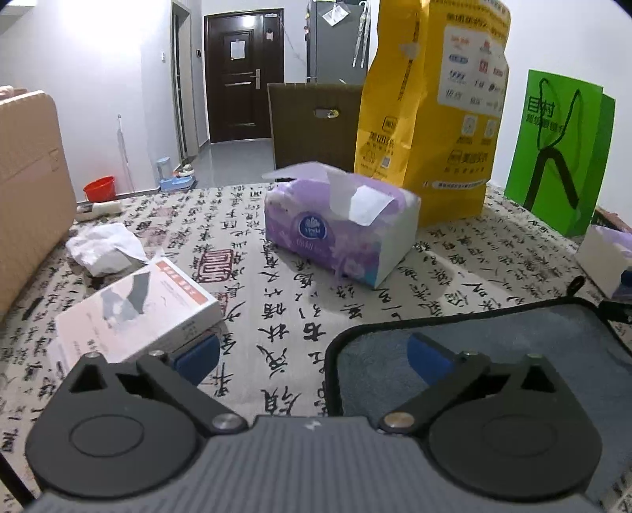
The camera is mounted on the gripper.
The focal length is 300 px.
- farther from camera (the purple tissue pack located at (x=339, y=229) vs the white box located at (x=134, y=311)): the purple tissue pack
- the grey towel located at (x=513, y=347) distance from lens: 17.7 centimetres
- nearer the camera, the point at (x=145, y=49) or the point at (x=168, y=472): the point at (x=168, y=472)
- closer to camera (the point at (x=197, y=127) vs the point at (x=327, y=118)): the point at (x=327, y=118)
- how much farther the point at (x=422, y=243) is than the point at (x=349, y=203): 8.5 centimetres
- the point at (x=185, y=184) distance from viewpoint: 231.8 centimetres
